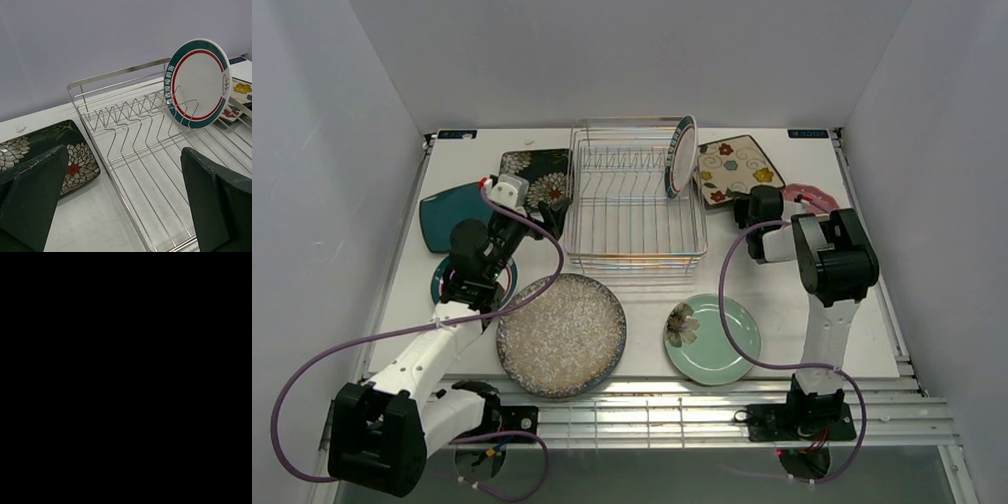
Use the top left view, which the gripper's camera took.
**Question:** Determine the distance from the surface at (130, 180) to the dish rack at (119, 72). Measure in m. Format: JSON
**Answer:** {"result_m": 0.266}

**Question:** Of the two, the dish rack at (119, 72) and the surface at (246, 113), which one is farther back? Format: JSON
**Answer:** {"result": "dish rack at (119, 72)"}

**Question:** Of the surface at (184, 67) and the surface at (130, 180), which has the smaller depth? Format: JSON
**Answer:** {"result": "surface at (130, 180)"}

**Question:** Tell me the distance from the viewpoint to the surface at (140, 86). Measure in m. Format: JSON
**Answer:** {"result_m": 0.671}

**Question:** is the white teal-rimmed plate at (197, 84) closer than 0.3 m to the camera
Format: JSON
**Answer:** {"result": false}

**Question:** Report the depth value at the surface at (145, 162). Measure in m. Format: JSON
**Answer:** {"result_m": 0.456}

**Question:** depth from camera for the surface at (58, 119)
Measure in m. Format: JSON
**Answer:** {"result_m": 0.565}

